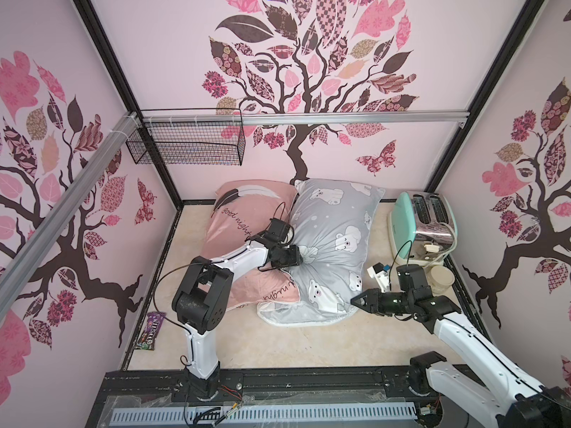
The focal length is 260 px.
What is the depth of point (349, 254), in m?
0.865
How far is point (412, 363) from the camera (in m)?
0.697
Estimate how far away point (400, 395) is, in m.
0.733
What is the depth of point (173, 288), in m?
0.963
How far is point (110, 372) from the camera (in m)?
0.776
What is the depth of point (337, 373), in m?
0.782
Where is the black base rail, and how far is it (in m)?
(392, 385), 0.747 m
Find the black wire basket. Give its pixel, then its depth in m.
(210, 144), 0.819 m
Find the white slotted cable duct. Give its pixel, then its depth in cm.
(237, 412), 71.3 cm
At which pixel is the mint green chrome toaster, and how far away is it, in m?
(425, 224), 0.895 m
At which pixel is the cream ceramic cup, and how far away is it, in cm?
(440, 274), 91.2 cm
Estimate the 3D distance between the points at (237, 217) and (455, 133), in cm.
91.1
